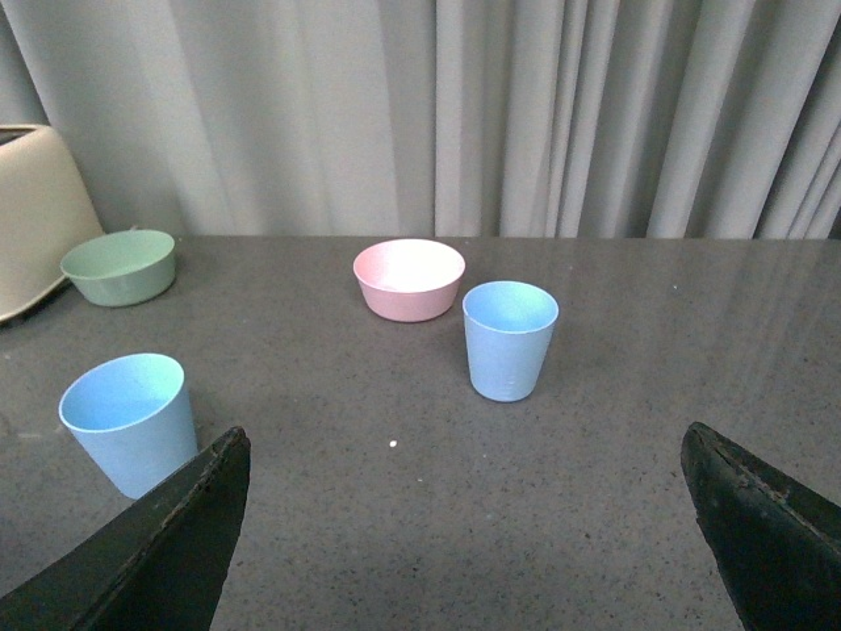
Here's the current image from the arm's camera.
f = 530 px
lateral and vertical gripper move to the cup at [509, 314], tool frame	0.07 meters right, 0.16 meters down
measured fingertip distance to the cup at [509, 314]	0.37 meters
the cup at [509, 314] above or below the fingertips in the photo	above
